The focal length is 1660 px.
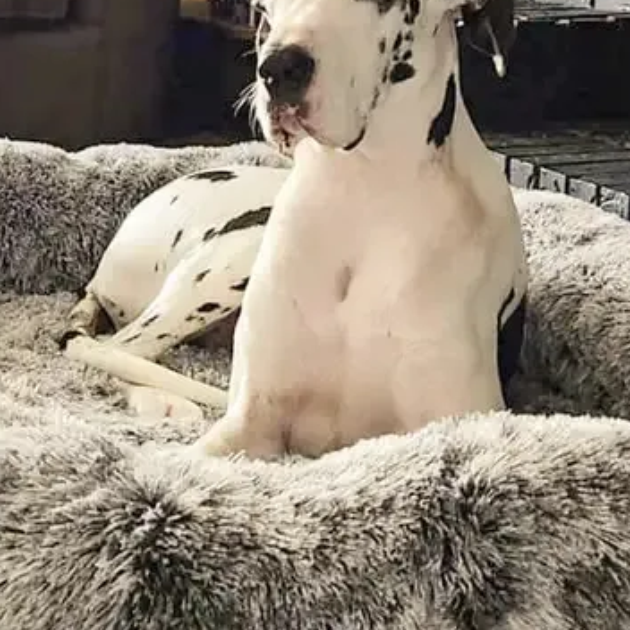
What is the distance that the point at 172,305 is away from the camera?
228cm

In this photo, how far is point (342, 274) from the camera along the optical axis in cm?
182

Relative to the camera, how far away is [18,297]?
107 inches

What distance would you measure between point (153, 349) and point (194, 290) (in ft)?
0.33

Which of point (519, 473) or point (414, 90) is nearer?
point (519, 473)

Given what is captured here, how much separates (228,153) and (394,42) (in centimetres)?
118

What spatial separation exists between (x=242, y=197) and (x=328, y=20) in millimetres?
719

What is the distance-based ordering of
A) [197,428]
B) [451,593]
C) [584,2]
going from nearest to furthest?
[451,593]
[197,428]
[584,2]

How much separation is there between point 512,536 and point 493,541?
0.02 metres

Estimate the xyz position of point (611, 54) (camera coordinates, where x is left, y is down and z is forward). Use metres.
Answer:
(-0.57, -0.50, 3.18)

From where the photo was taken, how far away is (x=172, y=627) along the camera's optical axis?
1.15 m

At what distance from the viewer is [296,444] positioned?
6.18ft

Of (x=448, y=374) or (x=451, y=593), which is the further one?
(x=448, y=374)

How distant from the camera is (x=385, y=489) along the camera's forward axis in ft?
4.07

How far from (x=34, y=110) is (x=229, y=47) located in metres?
0.68

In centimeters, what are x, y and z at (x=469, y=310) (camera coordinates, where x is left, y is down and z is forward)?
(-17, 0, 179)

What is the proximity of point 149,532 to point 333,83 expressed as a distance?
61cm

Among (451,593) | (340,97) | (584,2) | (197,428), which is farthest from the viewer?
(584,2)

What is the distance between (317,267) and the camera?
182cm

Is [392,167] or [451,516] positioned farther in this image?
[392,167]

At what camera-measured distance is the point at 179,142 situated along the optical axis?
4.75 meters

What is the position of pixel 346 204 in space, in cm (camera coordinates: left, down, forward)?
(-3, -12, 180)

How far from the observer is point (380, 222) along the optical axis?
5.88 feet
